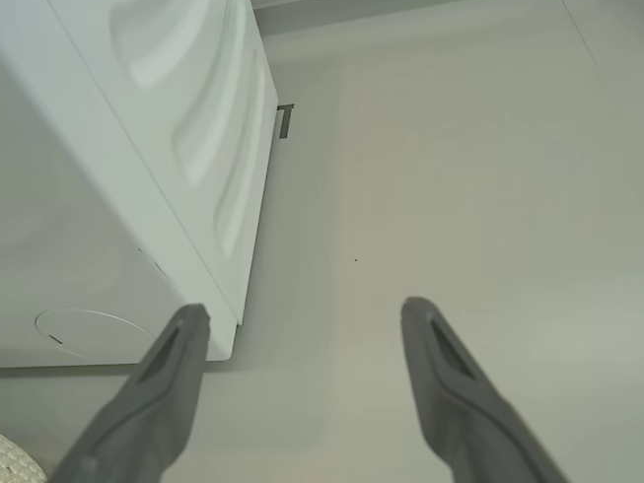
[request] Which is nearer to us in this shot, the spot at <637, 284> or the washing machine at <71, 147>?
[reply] washing machine at <71, 147>
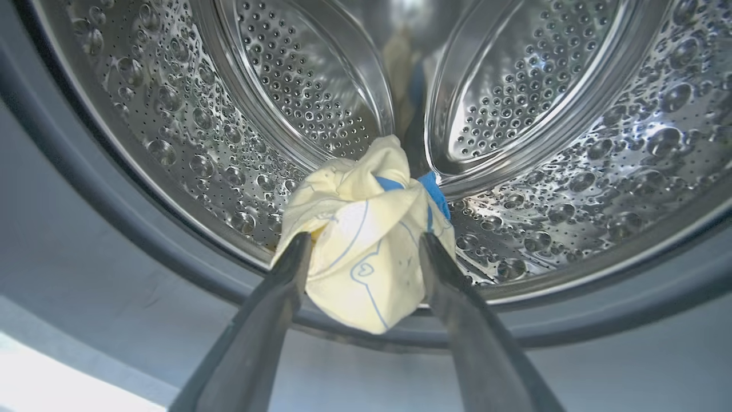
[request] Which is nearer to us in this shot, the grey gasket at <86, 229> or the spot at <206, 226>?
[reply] grey gasket at <86, 229>
